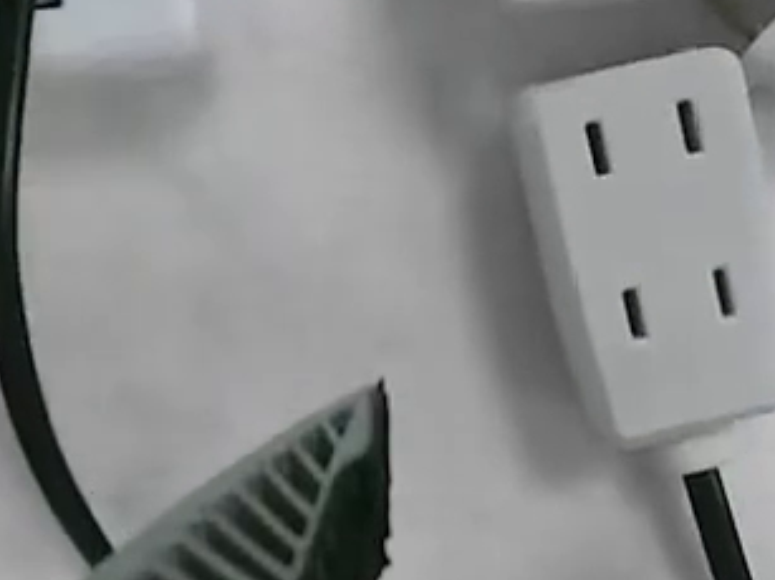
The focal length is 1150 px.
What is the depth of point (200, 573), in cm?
9.6
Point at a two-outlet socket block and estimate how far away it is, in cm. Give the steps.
Position in the image: (644, 235)
Opposite edges: (619, 67), (700, 434)
Size in pixels = sqrt((700 - 619)**2 + (434 - 67)**2) = 376 px
Actual size ~ 4.5 cm
Distance from the camera = focal length * actual size / size in pixels = 1150 * 4.5 / 376 = 13.8 cm
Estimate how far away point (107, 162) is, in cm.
14.8
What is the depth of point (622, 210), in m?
0.131
